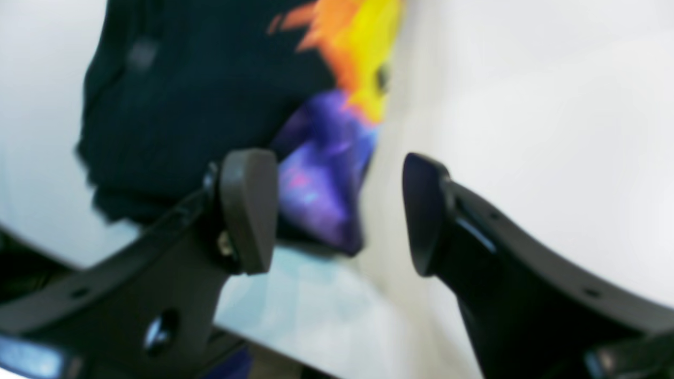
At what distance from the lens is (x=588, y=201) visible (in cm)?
15.6

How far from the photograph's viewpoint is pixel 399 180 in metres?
0.184

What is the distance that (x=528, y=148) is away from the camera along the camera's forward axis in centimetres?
16.7

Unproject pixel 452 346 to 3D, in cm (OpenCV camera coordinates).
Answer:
(6.6, 9.0, 16.7)

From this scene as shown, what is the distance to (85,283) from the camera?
0.055 meters

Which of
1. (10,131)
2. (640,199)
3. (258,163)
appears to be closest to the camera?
(258,163)

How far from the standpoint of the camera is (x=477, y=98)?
17.7 centimetres

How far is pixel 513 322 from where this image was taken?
2.42 inches

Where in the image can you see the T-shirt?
[199, 95]

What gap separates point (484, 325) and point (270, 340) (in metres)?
0.167

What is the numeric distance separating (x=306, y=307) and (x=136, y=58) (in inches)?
8.28

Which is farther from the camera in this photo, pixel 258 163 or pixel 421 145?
pixel 421 145

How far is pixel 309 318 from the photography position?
0.192 metres

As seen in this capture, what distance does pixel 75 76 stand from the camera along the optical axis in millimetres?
280

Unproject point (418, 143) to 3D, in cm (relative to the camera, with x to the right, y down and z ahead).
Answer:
(5.1, -2.9, 18.4)

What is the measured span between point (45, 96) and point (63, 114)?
0.114 feet

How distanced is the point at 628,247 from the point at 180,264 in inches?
8.08
